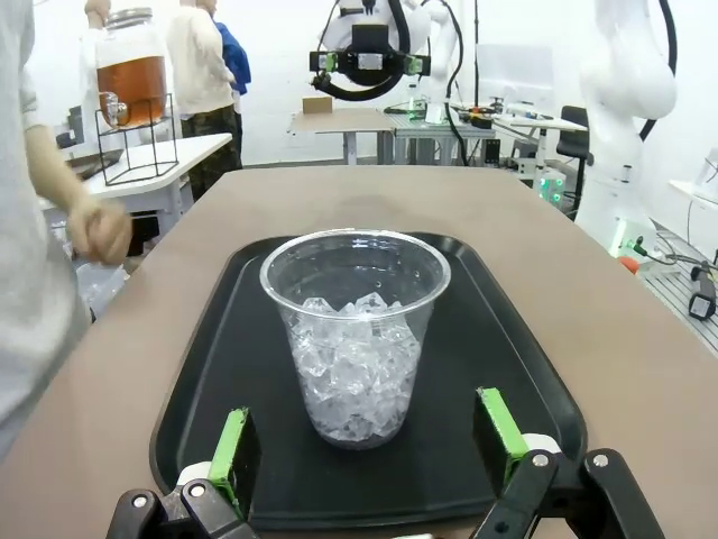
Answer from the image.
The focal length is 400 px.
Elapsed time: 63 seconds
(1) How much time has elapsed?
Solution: 63 seconds have elapsed.
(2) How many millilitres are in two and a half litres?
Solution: 2,500 millilitres
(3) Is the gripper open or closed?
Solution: It is open.
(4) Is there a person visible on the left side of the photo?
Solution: Yes, part of a person can be seen on the left.
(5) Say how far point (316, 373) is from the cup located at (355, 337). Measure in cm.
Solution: 3.3 cm
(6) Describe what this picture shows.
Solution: A robot gripper faces a clear plastic cup of ice on a black tray on a brown table, with people and robot arms in the surrounding room.
